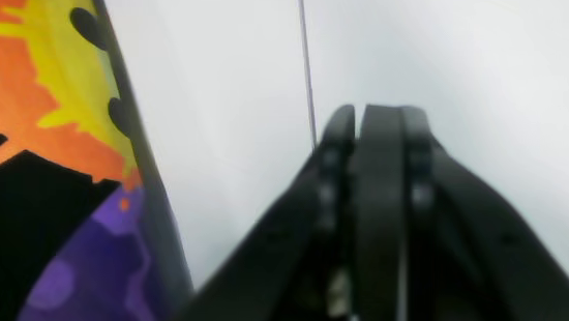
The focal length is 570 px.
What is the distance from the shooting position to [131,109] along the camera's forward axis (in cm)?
21.7

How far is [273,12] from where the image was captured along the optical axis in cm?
21.0

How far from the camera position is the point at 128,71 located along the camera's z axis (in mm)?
222

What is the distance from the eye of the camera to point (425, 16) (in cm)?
19.7

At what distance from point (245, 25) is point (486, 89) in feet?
0.291

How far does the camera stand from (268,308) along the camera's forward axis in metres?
0.072

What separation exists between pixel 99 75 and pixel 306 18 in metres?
0.074

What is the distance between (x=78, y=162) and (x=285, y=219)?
129 mm

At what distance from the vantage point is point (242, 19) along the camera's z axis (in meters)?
0.213

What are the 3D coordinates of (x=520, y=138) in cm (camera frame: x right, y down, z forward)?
(8.1, -0.8, 18.5)

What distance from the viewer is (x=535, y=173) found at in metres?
0.182

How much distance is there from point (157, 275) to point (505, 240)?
0.144 m

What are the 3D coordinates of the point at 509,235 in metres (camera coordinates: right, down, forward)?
(0.034, 0.011, 0.080)

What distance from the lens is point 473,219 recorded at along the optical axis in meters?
0.084

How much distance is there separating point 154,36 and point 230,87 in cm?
3.4

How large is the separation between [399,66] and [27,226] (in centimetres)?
13.1

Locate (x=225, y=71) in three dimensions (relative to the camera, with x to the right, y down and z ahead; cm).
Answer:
(-2.0, -3.1, 21.2)

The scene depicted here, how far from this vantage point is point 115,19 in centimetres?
22.6
